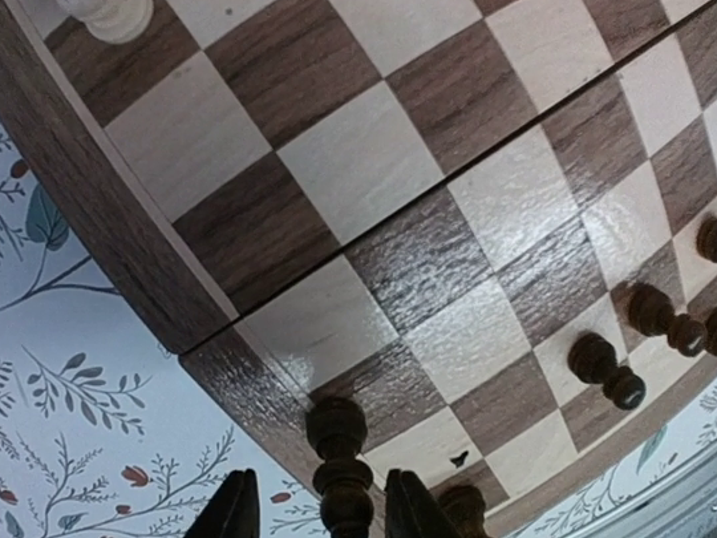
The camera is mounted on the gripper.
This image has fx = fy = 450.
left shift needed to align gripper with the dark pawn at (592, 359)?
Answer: no
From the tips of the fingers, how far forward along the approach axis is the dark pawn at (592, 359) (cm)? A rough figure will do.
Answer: 3 cm
